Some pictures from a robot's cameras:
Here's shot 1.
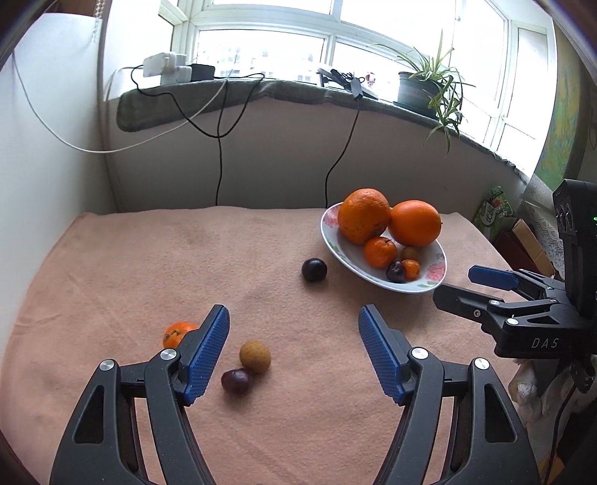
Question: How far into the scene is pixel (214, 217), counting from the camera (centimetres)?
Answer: It's about 31.3 cm away.

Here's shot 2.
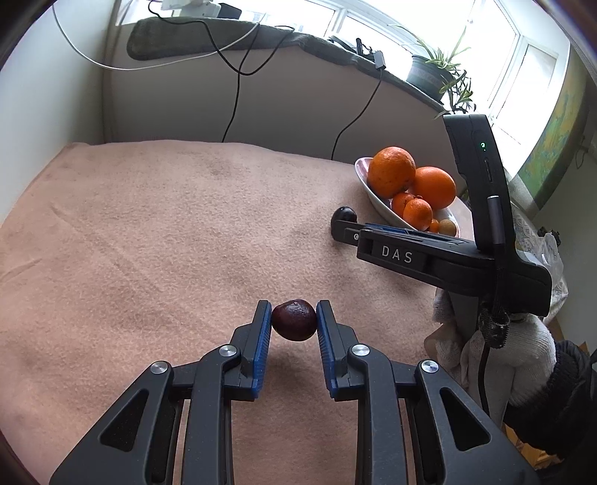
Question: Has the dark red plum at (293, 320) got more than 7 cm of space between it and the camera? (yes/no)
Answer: yes

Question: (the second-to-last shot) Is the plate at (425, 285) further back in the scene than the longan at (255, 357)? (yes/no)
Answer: yes

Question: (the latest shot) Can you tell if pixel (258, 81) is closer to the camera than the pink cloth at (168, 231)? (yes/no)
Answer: no

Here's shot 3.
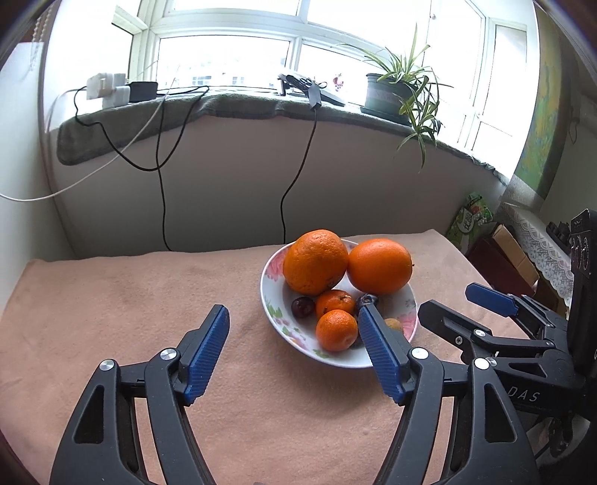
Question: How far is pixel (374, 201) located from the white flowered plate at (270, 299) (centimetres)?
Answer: Around 41.1 cm, point to point.

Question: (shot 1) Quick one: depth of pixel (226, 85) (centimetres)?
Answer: It's about 32.9 cm away.

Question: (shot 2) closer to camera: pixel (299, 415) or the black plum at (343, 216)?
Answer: Should be pixel (299, 415).

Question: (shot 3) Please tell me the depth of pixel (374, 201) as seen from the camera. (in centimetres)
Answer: Close to 52.9 cm.

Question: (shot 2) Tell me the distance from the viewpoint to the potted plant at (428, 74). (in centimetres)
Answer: Close to 41.6 cm.

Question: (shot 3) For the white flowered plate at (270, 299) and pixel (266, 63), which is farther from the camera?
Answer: Probably pixel (266, 63).

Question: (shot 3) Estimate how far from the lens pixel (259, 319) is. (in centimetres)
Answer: Estimated at 23.0 cm.

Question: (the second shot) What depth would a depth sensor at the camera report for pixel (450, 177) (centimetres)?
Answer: It's about 26.8 cm away.

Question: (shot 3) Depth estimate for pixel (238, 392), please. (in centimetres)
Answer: Its depth is about 16.6 cm.

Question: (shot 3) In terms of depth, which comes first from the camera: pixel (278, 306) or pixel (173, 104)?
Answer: Pixel (278, 306) is the nearer one.

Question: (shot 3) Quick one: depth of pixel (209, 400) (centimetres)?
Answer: The depth is 15.4 cm.

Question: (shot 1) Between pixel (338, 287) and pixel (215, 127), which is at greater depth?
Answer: The more distant is pixel (215, 127).

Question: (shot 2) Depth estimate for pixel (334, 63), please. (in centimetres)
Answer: Roughly 32.9 cm from the viewpoint.

